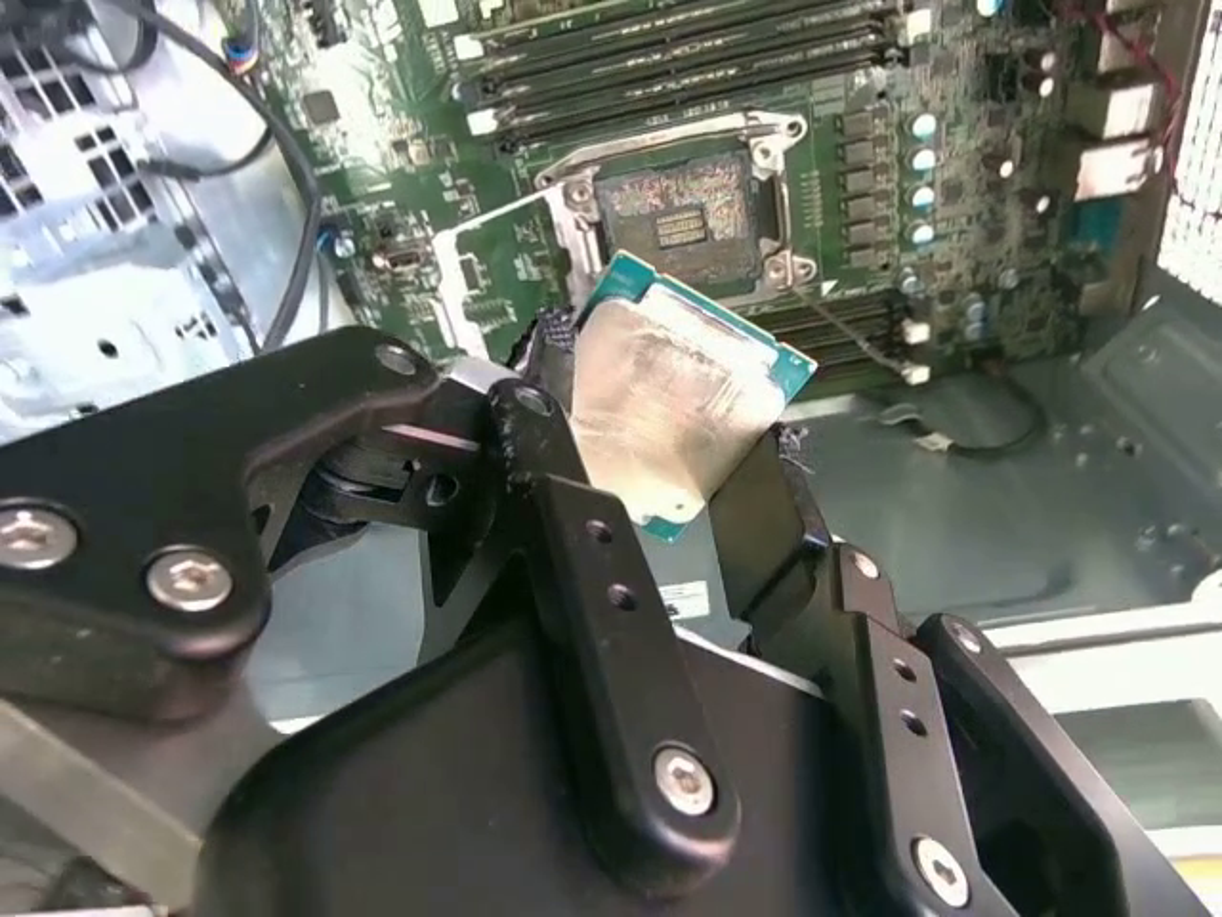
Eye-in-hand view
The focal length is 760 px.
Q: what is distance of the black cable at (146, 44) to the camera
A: 25.4cm
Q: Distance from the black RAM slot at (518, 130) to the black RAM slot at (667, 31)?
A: 6.2cm
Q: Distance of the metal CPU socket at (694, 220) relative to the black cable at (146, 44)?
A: 20.0cm
